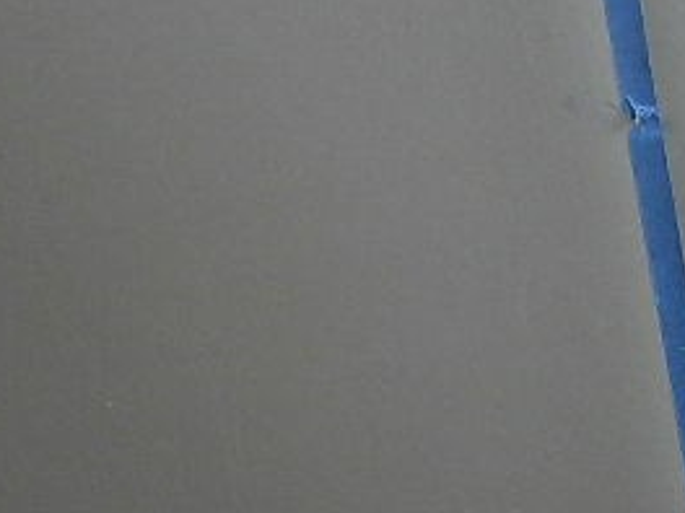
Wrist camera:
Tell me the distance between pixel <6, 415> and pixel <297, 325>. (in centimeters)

9.3

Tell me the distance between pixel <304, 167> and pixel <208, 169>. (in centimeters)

2.8

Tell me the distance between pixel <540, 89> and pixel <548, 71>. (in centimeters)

0.6

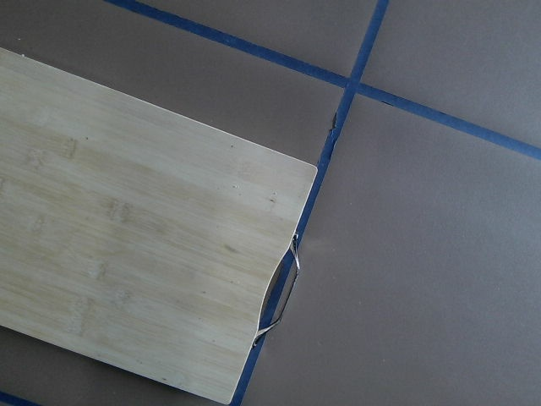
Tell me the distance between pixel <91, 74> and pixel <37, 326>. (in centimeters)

24.2

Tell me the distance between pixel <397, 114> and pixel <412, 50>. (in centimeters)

6.2

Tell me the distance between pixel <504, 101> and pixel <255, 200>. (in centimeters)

25.7

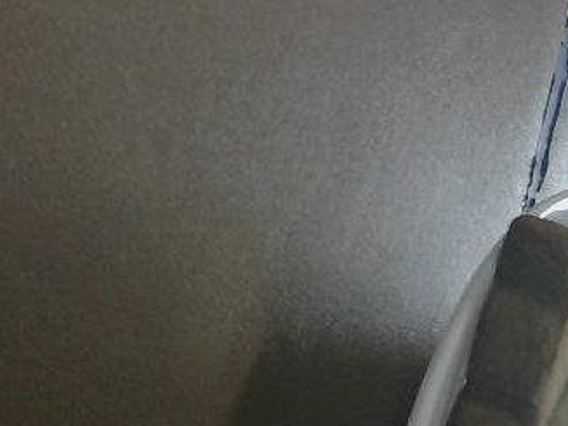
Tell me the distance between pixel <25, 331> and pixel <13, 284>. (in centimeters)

0.7

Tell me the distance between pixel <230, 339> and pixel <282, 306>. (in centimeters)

1.5

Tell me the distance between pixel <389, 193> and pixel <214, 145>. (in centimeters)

5.6

